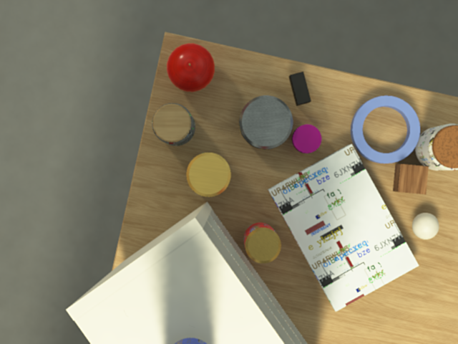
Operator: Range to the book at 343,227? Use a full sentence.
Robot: The distance from the camera to the book at 343,227 comes out to 1.38 m.
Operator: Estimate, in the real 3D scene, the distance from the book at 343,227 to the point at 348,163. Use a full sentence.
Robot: A straight line from the book at 343,227 to the point at 348,163 would be 0.10 m long.
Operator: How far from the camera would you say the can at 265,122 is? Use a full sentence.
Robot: From the lens, the can at 265,122 is about 1.38 m away.
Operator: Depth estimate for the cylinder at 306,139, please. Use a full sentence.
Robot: The camera depth at the cylinder at 306,139 is 1.39 m.
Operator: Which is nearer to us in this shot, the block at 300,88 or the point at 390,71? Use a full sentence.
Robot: Of the block at 300,88 and the point at 390,71, the one in front from the camera's view is the block at 300,88.
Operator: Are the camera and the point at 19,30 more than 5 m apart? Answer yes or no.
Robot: no
